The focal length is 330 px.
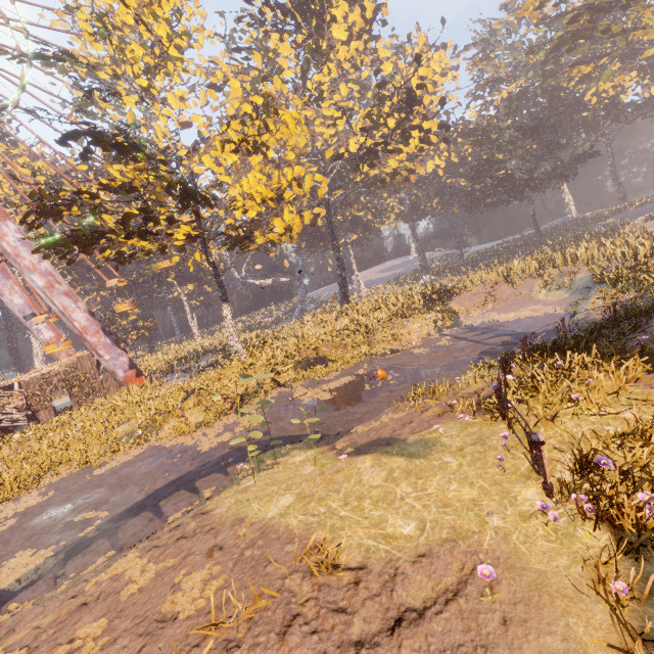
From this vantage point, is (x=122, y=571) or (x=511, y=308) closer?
(x=122, y=571)

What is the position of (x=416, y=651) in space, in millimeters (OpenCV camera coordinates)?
(852, 3091, 3115)

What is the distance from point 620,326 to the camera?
31.0 feet

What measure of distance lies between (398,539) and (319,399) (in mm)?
8798

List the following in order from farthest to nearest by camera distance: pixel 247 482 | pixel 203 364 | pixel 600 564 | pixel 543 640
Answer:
pixel 203 364 > pixel 247 482 > pixel 600 564 > pixel 543 640

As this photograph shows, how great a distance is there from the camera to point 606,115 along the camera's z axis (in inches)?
1676

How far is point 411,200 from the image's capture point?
55.6 m

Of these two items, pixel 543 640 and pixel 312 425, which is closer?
pixel 543 640

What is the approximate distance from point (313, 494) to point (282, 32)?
35.1m

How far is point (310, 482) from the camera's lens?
6598mm

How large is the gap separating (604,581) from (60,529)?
10883mm

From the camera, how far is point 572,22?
1050 inches

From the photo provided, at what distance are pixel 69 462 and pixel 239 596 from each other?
41.6ft

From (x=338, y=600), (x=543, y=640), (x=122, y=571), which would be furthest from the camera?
(x=122, y=571)

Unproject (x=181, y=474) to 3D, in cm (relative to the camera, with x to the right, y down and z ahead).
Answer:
(-424, 430, 952)

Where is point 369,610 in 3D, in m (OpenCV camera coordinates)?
(0.47, 3.14, 3.62)

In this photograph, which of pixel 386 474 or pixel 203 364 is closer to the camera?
pixel 386 474

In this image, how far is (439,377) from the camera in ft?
39.4

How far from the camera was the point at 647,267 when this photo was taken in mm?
13469

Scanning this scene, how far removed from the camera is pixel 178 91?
15.1 meters

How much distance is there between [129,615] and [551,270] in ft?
84.0

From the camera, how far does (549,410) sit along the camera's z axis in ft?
20.1

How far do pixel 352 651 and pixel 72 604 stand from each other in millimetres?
4469
